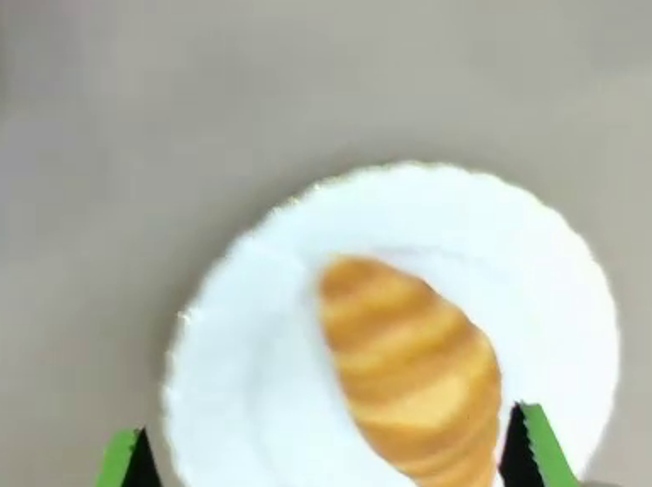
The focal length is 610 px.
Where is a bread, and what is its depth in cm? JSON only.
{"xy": [410, 377], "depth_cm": 24.1}
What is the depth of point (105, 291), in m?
0.268
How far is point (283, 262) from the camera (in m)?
0.260
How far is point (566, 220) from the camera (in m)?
0.279
